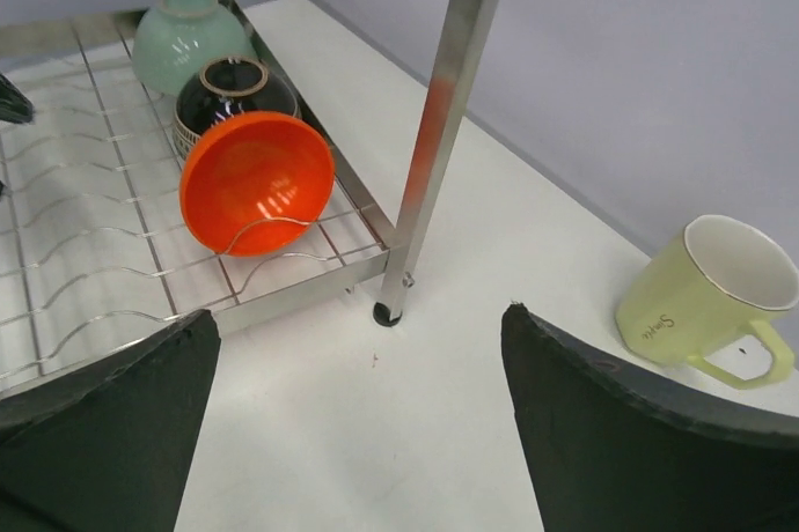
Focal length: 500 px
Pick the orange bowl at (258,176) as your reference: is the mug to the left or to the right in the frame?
right

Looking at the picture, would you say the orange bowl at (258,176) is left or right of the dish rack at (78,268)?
right

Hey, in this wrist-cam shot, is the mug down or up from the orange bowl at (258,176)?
down

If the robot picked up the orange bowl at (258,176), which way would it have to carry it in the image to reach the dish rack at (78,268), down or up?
down

